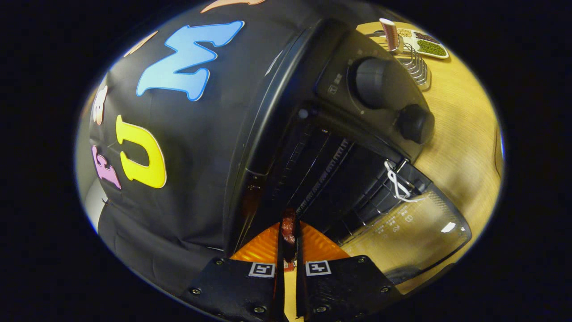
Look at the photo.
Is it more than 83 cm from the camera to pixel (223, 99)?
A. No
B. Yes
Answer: A
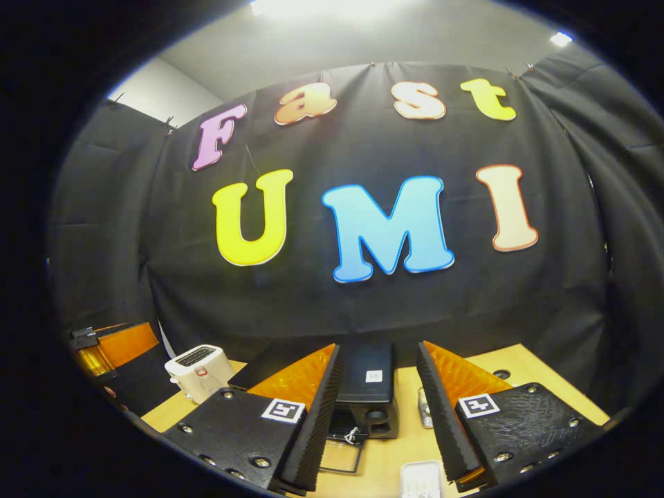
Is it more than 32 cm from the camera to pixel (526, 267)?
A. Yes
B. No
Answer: A
